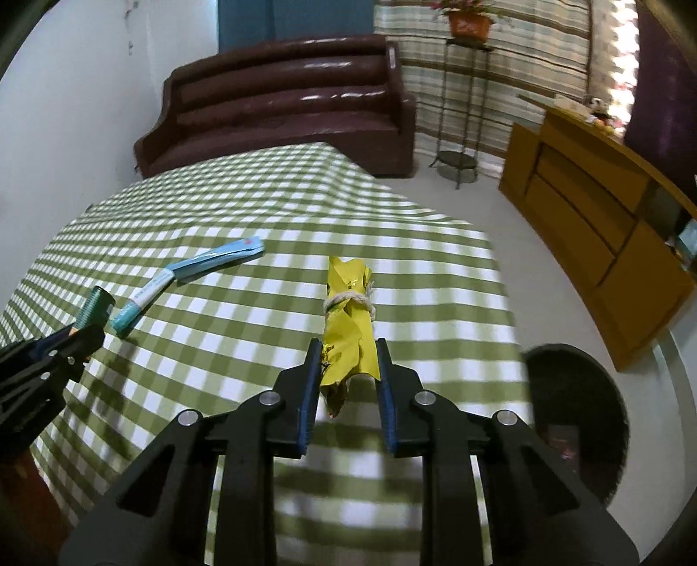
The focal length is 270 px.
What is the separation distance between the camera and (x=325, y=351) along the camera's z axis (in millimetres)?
109

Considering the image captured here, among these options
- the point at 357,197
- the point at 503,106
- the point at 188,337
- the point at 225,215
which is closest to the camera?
the point at 188,337

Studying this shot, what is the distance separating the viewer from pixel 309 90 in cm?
155.9

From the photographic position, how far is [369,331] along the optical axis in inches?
4.50

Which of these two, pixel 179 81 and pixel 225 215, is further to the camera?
pixel 179 81

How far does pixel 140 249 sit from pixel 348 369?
11.92 inches

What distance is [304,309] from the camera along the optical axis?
0.189m

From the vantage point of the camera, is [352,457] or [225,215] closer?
[352,457]

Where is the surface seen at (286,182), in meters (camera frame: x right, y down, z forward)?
(-0.089, -0.144, 0.362)

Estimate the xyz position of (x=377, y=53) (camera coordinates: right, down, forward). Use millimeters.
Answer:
(207, -1669, 1422)

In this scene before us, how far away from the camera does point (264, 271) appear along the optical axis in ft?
0.711

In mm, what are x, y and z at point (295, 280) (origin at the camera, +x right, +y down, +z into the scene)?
(-41, -2, 208)

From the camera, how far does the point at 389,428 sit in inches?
2.69

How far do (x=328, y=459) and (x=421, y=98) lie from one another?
2162 millimetres

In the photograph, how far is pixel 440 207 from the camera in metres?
1.350

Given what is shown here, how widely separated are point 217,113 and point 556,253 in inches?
91.68

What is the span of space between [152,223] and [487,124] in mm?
1909

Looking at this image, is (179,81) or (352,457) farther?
(179,81)

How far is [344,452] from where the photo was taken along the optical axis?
122mm

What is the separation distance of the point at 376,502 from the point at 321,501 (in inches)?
1.08

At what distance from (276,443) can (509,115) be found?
6.488 ft

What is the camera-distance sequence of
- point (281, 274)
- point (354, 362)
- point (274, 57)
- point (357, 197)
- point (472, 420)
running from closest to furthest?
point (472, 420), point (354, 362), point (281, 274), point (357, 197), point (274, 57)

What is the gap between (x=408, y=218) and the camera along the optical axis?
0.297m
